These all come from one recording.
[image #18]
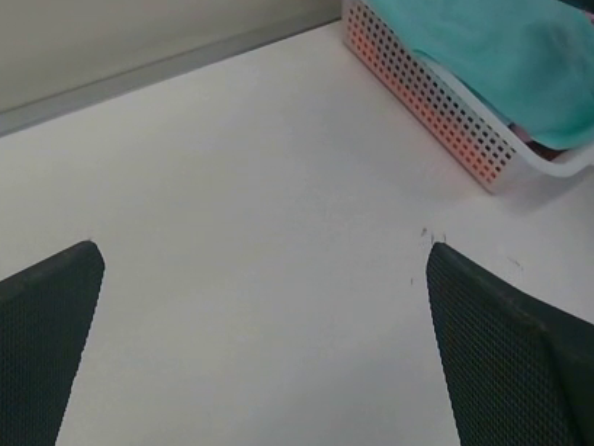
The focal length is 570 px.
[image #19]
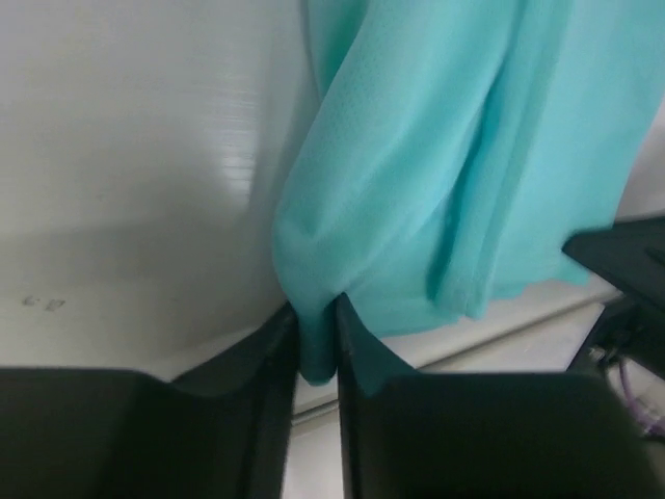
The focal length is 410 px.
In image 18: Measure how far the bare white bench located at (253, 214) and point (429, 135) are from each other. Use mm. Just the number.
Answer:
240
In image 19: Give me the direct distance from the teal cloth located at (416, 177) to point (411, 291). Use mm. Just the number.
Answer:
50
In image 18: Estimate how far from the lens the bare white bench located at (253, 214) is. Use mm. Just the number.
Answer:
542
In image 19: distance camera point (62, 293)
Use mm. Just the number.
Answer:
104
